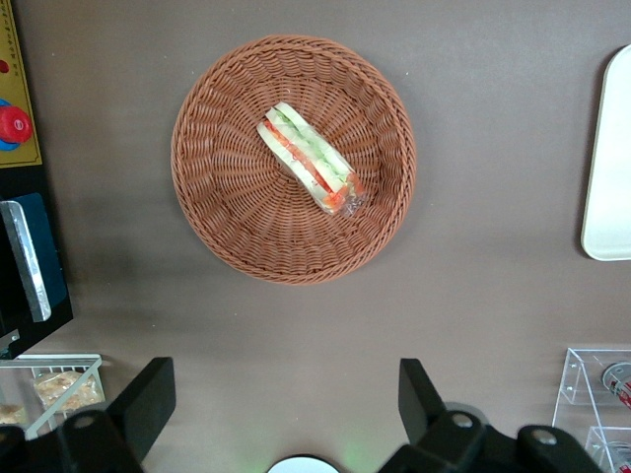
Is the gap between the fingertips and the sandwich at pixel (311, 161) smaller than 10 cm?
no
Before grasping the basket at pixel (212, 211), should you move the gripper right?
no
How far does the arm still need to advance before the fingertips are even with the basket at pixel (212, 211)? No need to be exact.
approximately 14 in
